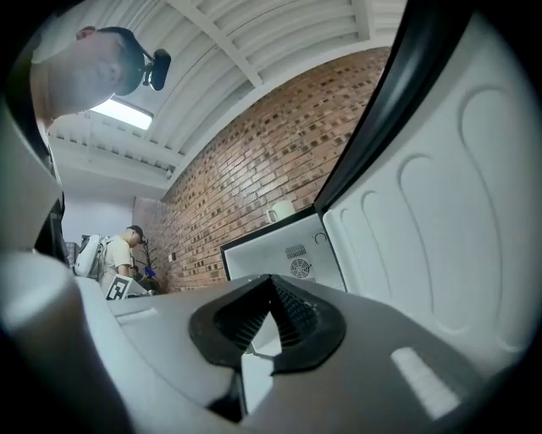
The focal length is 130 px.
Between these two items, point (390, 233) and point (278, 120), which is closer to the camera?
point (390, 233)

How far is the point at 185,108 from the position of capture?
3.505 ft

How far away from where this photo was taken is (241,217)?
875 millimetres

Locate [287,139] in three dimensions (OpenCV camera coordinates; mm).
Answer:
(99, -482, 775)

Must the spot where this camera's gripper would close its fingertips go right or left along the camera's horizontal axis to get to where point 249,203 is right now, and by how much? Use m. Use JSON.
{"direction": "left", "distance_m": 0.149}

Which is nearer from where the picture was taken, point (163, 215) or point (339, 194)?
point (339, 194)

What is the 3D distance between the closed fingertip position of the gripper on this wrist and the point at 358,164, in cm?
13.8

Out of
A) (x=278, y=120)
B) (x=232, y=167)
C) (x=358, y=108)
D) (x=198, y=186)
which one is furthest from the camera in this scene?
(x=198, y=186)

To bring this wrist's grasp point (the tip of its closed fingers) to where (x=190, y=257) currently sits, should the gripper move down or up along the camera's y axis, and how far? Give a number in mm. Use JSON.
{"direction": "down", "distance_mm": 406}

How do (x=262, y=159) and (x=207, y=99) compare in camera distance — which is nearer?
(x=262, y=159)

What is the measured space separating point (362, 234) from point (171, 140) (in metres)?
2.189

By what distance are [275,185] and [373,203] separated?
0.688m

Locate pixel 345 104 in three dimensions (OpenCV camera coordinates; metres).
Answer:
(0.465, -0.690, 0.608)

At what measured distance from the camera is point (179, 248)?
1274mm

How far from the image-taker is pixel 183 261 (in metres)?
1.206

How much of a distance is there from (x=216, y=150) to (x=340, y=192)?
4.280 feet

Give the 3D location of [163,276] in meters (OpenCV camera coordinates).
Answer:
(-1.714, 1.007, 1.519)

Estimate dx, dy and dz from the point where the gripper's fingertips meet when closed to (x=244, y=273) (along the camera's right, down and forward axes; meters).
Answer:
(-0.104, 0.188, 0.367)

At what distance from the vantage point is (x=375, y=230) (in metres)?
0.123

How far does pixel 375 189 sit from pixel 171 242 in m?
1.965

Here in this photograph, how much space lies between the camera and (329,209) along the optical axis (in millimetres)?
211

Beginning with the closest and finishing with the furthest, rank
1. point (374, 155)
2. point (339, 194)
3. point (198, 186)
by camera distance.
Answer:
point (374, 155) < point (339, 194) < point (198, 186)

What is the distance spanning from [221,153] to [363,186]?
1.241 meters

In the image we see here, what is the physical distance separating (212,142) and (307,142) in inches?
40.36

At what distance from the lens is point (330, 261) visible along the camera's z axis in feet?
1.477

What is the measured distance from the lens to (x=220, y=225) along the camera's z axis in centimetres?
96.8

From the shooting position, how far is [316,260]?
47.9cm
